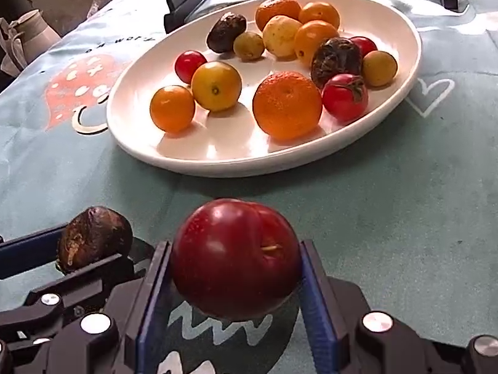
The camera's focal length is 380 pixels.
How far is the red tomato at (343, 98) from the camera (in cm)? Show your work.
Real span ≈ 2.8 cm
Opposite edges: (322, 98), (367, 98)
Span in the image = 367 - 322 = 45 px
Depth = focal length × real span / span in the image = 380 × 2.8 / 45 = 23.6 cm
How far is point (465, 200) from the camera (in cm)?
17.5
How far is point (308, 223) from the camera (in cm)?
20.0
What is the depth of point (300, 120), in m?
0.228
